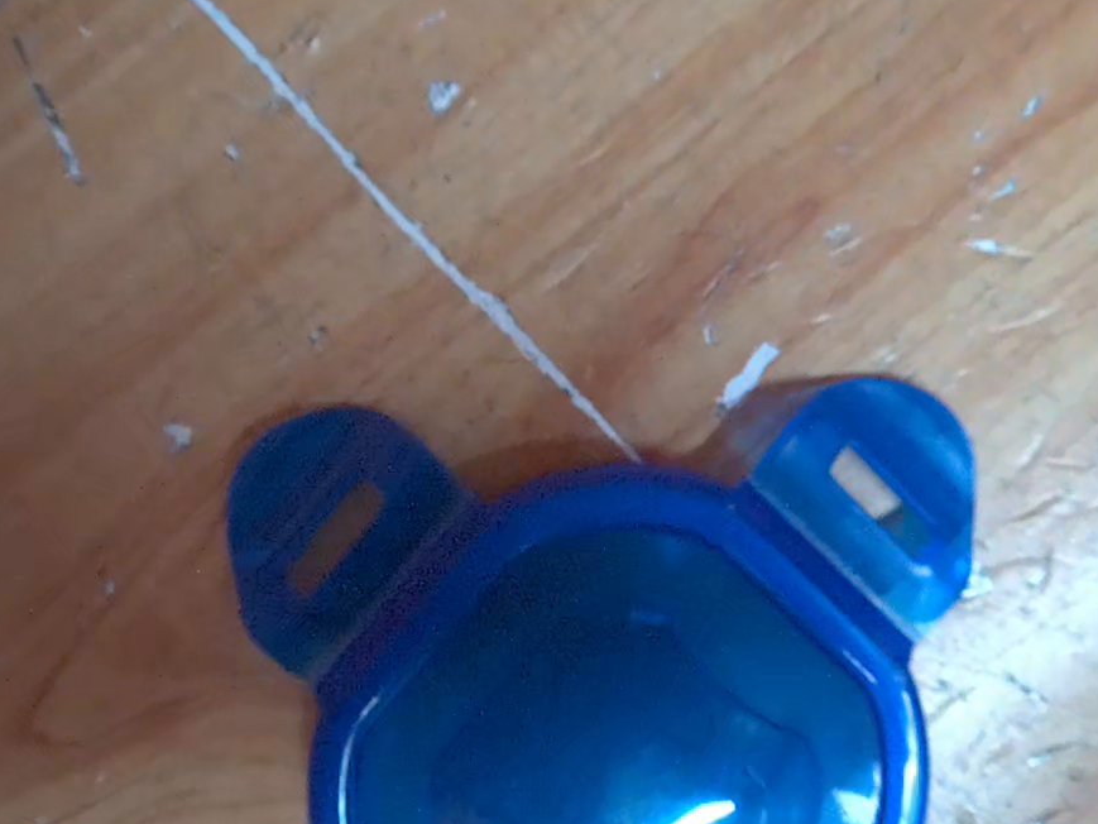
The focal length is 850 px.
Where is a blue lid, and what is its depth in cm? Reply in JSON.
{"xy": [621, 743], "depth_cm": 11.6}
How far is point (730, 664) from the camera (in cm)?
11.6
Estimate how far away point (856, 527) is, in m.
0.12
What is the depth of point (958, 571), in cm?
12.2
